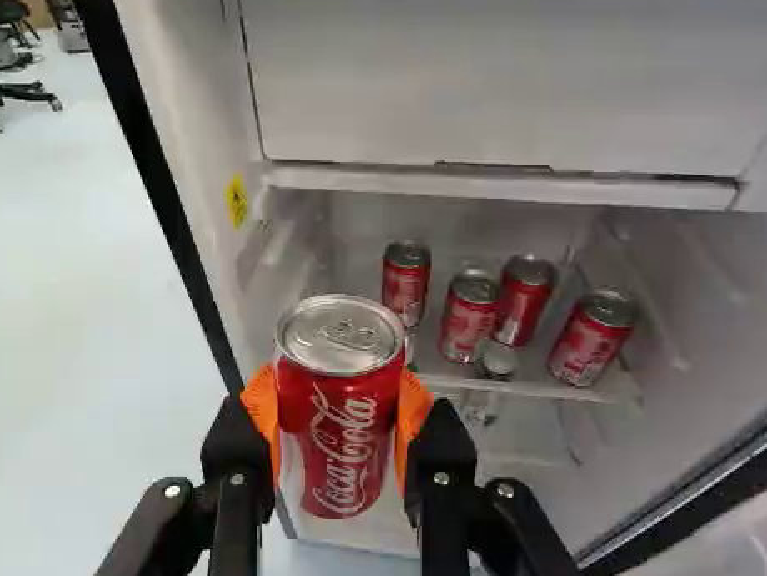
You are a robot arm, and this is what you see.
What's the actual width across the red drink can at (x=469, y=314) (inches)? 2.0
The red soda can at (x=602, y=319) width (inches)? 2.2
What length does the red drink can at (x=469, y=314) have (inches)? 4.2
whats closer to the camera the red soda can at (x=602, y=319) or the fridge fridge
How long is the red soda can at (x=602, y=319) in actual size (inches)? 4.2
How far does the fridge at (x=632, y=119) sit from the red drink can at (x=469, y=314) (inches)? 8.6
